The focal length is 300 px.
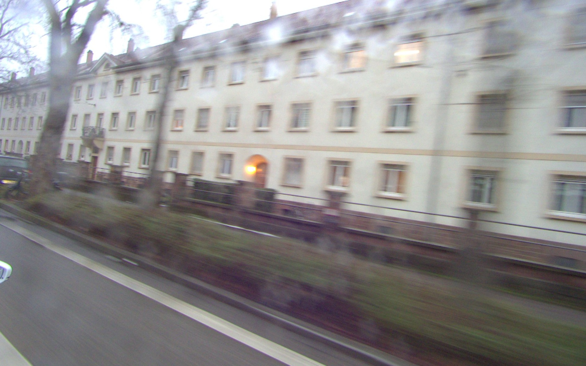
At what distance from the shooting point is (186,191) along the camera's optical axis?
12845 mm

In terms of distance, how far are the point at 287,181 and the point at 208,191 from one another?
5.61m

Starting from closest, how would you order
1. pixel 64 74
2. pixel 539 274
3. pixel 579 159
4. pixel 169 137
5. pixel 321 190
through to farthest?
pixel 539 274 < pixel 64 74 < pixel 579 159 < pixel 321 190 < pixel 169 137

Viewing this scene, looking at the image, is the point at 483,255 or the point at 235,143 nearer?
the point at 483,255

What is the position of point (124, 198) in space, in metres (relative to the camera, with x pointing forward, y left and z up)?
(14.56, 8.22, -0.33)

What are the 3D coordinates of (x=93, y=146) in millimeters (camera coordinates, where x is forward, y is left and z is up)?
(29130, 19451, 4200)

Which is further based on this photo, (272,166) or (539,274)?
(272,166)

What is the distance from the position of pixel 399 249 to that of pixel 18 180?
14530 mm

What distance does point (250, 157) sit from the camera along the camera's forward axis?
18.5m

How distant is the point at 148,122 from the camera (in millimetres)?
25053

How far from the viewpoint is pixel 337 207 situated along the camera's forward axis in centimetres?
878

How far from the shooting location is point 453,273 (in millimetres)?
7057

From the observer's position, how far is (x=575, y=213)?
426 inches

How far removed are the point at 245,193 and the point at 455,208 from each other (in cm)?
868

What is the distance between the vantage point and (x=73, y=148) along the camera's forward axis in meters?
31.2

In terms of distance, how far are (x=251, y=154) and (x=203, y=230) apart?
43.2ft

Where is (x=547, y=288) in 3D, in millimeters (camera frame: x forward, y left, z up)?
(6155, -5176, -1909)

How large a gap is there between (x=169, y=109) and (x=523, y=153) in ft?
40.8

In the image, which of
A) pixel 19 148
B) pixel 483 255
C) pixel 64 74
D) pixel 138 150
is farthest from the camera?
pixel 19 148

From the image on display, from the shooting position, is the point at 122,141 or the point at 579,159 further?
the point at 122,141

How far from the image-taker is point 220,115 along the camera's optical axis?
20.3 m

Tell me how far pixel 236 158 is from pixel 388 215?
33.0 ft

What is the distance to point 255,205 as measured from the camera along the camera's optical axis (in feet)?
42.7
